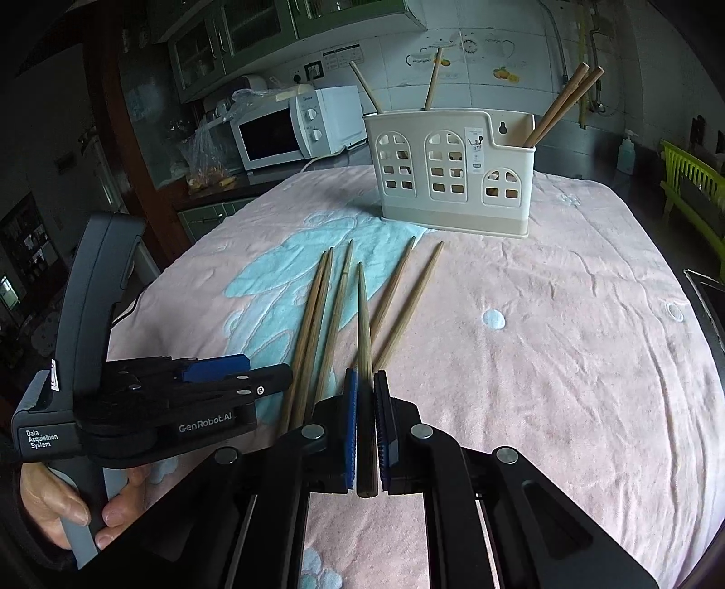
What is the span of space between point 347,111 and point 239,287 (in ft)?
2.831

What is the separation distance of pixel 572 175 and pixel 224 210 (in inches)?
53.64

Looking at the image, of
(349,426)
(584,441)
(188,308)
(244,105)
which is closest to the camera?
(349,426)

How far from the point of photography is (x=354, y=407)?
94 mm

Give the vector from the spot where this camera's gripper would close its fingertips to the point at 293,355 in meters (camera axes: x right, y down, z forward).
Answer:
(-0.056, 0.002, 0.091)

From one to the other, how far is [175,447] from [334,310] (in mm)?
176

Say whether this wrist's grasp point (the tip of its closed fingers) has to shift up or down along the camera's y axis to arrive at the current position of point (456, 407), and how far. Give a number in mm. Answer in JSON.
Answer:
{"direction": "down", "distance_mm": 25}

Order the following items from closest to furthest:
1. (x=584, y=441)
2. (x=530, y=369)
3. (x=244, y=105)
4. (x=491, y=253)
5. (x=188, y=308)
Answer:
(x=584, y=441) → (x=530, y=369) → (x=491, y=253) → (x=188, y=308) → (x=244, y=105)

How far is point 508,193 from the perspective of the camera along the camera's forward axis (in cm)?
25.4

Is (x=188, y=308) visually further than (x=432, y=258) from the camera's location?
Yes

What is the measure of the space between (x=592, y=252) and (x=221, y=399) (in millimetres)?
370

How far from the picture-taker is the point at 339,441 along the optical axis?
77 mm

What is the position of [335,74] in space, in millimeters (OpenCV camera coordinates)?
(-110, -995, 874)

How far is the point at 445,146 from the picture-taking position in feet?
0.816

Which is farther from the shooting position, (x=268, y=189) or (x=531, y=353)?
(x=268, y=189)

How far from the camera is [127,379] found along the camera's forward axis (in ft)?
0.330

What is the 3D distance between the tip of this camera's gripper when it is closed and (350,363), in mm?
74

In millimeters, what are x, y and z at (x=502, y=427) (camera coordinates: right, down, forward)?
(86, 72, 143)

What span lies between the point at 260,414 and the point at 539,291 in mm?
254

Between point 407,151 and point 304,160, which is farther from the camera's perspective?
point 304,160

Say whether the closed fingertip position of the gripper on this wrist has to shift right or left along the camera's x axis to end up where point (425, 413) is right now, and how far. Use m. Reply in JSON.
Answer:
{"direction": "right", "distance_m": 0.039}

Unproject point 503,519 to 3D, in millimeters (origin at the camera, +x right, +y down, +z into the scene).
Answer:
(35, 52, 47)

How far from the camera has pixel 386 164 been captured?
302 mm

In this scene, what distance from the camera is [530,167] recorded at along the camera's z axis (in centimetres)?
22.5

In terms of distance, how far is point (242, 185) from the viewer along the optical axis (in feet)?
2.780

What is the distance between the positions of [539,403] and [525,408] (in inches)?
0.44

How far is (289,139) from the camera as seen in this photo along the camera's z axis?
82.3 cm
